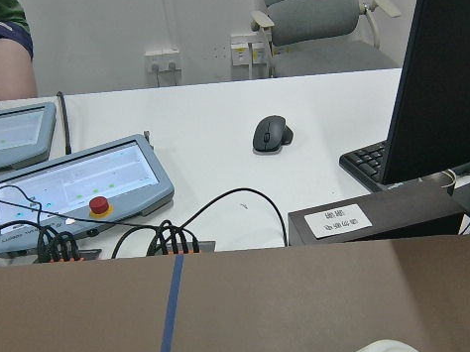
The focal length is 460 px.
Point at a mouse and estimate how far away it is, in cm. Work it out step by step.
Location: (272, 132)
Opposite edges: (254, 134), (293, 134)
Apparent size = 293 - 254 = 39 px
Actual size: about 7.8 cm
Depth = focal length * actual size / apparent size = 460 * 7.8 / 39 = 92.0 cm
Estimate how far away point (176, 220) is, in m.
0.754
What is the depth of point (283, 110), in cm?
100.0
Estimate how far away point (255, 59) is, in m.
2.304
